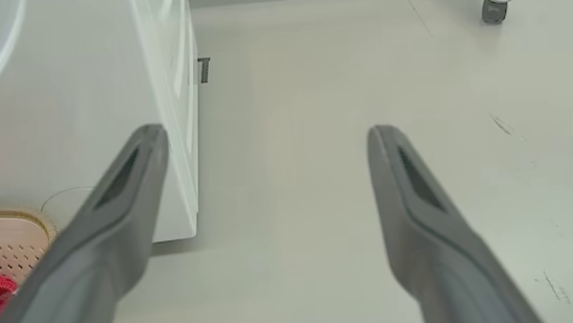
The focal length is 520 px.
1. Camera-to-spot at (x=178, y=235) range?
The camera is 58.2 centimetres from the spot at (x=178, y=235).
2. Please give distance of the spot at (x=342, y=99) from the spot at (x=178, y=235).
35.6 centimetres or so.
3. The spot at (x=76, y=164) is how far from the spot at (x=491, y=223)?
Around 47.0 centimetres.
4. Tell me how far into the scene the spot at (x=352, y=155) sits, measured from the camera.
72.5 centimetres, roughly.
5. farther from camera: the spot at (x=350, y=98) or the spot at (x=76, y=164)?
Probably the spot at (x=350, y=98).
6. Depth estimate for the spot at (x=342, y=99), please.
81.0 centimetres from the camera.
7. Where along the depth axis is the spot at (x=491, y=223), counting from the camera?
I'd say 63.8 centimetres.
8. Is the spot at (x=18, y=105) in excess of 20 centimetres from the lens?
Yep
